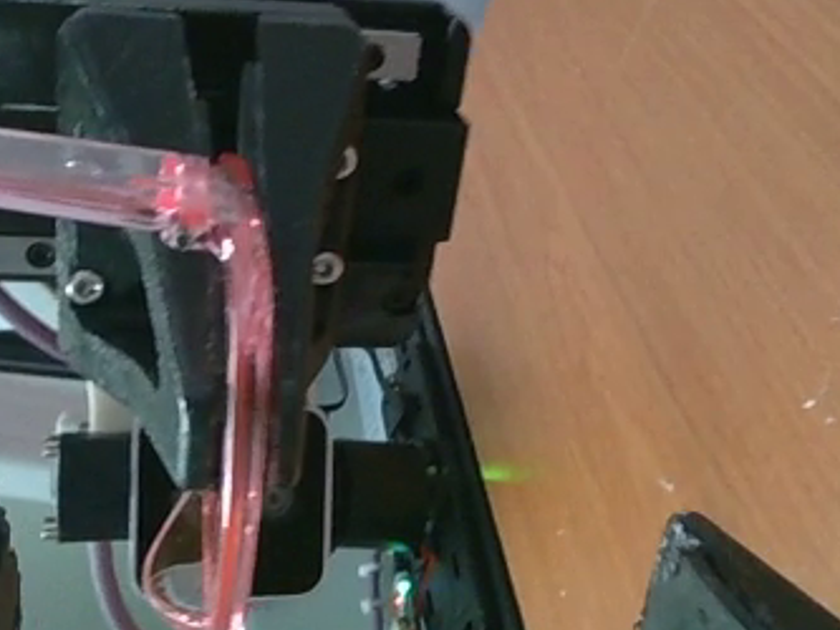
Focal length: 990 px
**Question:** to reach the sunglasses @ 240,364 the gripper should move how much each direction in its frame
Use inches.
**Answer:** 0.4 to the left; 0.2 up; 0.8 forward

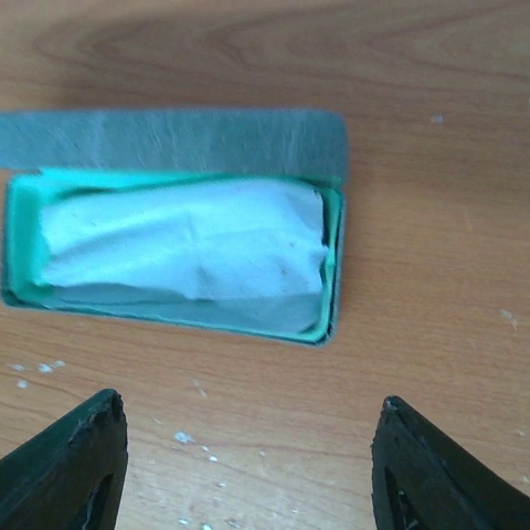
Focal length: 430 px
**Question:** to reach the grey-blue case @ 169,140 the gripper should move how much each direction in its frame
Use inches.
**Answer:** 0.9 to the left; 1.9 up; 2.0 forward

